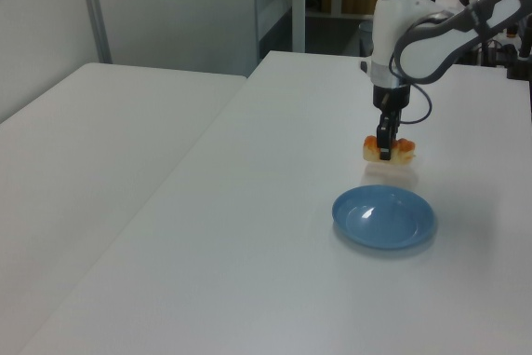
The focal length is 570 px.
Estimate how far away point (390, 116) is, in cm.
118.5
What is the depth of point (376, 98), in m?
1.185
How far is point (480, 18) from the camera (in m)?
0.916
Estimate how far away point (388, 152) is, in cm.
124.6
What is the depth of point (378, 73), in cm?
114.0
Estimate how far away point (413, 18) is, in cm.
106.0
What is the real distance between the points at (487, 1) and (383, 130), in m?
0.337
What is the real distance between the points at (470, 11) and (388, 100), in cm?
27.2
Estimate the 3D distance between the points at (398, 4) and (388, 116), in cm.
23.2
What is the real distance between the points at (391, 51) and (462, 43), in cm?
17.4
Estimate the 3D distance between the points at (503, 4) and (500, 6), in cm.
0.5
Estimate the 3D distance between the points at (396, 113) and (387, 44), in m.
0.181
